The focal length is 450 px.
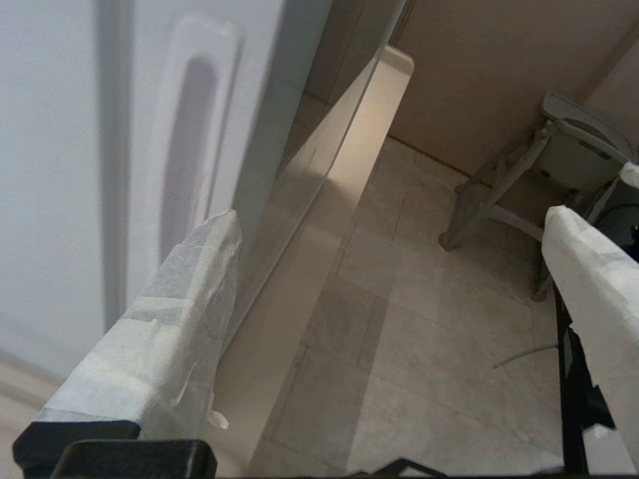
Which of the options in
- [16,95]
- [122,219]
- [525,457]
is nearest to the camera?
[16,95]

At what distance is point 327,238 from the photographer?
0.560 meters

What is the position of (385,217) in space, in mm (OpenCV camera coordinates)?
(304, -101, 2032)

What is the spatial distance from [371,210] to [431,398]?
85.9 centimetres

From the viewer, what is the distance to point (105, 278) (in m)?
0.215

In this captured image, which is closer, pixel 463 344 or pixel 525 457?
pixel 525 457

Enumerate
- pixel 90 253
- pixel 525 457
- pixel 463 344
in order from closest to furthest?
pixel 90 253 → pixel 525 457 → pixel 463 344

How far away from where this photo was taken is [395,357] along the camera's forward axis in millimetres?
1563

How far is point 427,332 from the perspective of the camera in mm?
1687

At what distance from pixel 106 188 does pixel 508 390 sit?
177.6cm

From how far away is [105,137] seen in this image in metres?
0.152

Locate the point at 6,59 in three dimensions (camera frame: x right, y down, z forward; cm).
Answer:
(-9.2, -5.3, 14.2)

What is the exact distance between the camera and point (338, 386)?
4.686 feet

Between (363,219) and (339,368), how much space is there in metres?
0.717

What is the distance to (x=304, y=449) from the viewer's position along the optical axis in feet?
4.157

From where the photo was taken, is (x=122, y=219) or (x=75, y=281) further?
(x=75, y=281)

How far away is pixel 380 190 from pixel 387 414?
42.18 inches

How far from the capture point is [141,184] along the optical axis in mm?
166

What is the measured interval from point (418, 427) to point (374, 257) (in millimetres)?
693

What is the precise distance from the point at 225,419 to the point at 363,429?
1.091 metres

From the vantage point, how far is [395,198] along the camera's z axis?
213.8 cm

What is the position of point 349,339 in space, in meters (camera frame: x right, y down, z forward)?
(0.105, 0.349, 1.553)

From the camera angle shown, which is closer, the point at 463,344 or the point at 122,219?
the point at 122,219
